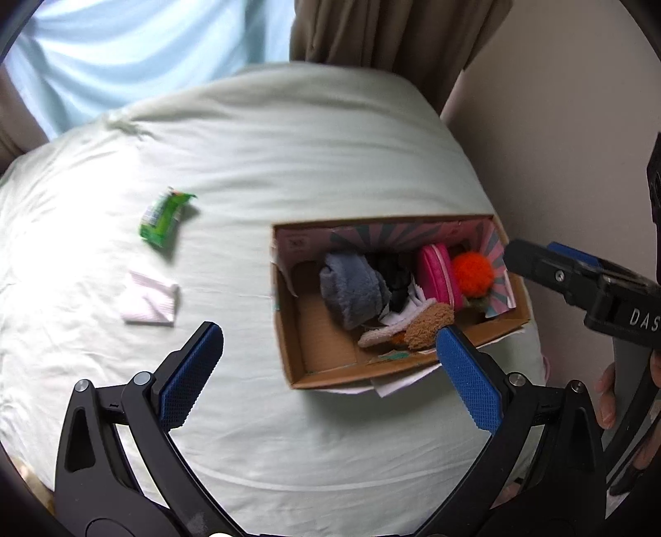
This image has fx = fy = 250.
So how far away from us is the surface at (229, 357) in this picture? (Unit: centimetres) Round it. 30
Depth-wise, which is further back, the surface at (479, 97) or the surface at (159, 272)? surface at (479, 97)
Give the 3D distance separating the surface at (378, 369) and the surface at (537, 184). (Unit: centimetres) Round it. 58
